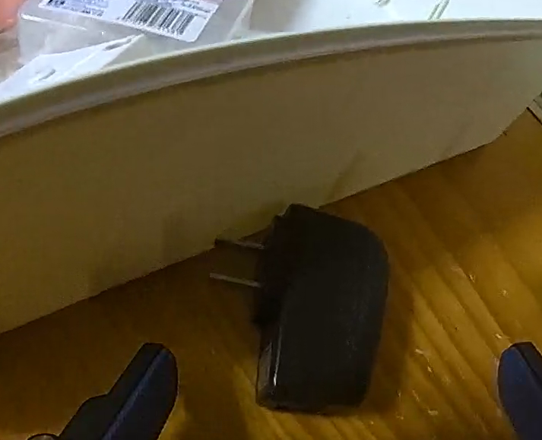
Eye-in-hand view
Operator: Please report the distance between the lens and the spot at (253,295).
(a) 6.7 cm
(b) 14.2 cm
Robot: b
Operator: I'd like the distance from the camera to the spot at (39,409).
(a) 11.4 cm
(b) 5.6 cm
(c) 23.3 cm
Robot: a
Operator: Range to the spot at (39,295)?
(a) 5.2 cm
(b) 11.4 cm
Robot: b
